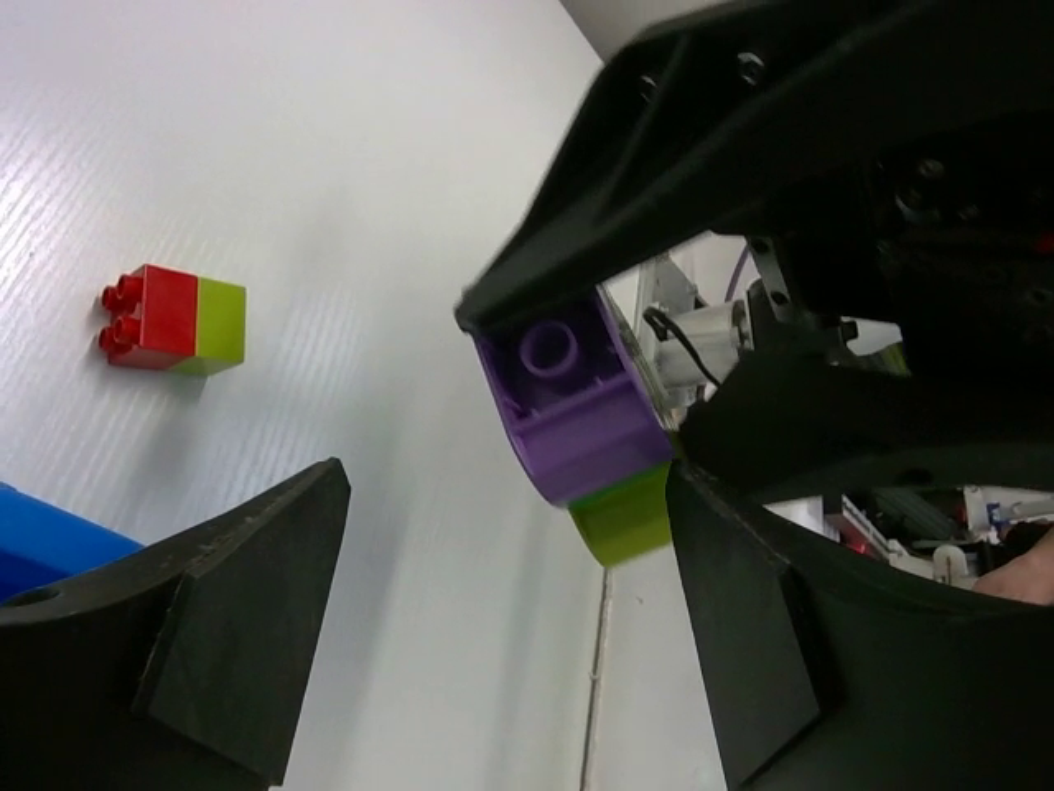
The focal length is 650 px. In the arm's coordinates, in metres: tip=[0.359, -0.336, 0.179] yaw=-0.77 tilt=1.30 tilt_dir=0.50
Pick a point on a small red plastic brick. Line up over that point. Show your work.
Small red plastic brick: at (152, 304)
Going straight down, the gripper lands at: (504, 476)
Error right in the image ~ -0.041 m
Error up in the image ~ 0.074 m
Image right, in the arm's axes = (cos(yaw), sin(yaw)) = (cos(-0.77), sin(-0.77)) = (0.718, -0.696)
Image up, in the arm's axes = (-sin(yaw), cos(yaw)) = (0.696, 0.718)
Move = error right * image right + error up * image up = -0.041 * (0.718, -0.696) + 0.074 * (0.696, 0.718) = (0.022, 0.082) m
New position = tip + move = (0.359, -0.336) + (0.022, 0.082) = (0.381, -0.254) m
Length of the move = sqrt(0.022**2 + 0.082**2) = 0.085 m
Already lined up (within 0.02 m)? 0.085 >= 0.02, so no
